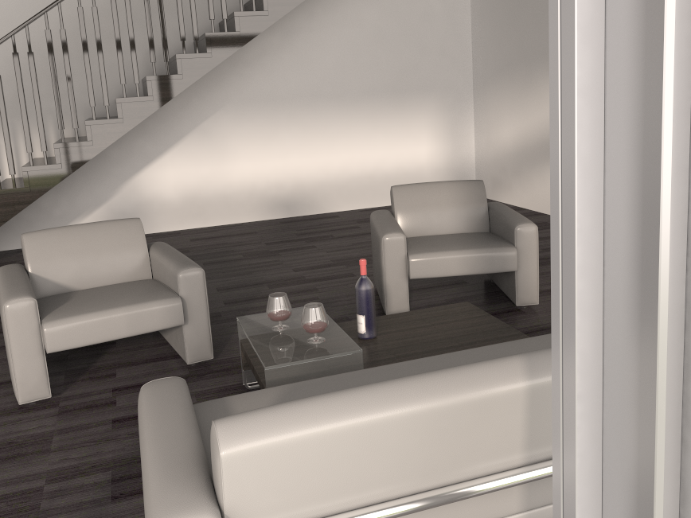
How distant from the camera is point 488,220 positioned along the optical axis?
4740 mm

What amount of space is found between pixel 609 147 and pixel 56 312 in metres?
2.96

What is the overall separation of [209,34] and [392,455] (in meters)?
5.41

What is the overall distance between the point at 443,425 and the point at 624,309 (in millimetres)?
625

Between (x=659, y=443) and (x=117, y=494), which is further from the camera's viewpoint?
(x=117, y=494)

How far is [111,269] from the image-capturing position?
4005 mm

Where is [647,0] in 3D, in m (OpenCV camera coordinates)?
(0.44, -0.37, 0.99)

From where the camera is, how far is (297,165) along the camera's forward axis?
779 cm

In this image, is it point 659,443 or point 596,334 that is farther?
point 596,334

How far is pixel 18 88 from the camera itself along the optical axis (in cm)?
592

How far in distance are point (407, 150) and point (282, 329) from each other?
534cm

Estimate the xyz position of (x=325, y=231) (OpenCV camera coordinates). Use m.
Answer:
(-0.20, -0.28, 7.01)

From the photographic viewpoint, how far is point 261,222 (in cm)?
769

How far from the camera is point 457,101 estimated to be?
821 centimetres

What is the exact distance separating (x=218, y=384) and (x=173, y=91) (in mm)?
3625

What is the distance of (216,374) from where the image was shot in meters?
3.63

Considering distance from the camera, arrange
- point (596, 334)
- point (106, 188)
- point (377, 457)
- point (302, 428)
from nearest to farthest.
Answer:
point (596, 334) < point (302, 428) < point (377, 457) < point (106, 188)

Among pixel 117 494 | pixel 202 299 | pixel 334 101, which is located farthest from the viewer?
pixel 334 101

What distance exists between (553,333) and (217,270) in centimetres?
468

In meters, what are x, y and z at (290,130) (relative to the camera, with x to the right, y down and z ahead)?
(-0.60, -1.42, 7.69)

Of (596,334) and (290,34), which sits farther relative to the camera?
(290,34)

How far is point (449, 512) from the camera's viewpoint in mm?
1809

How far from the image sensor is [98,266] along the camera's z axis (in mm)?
3971
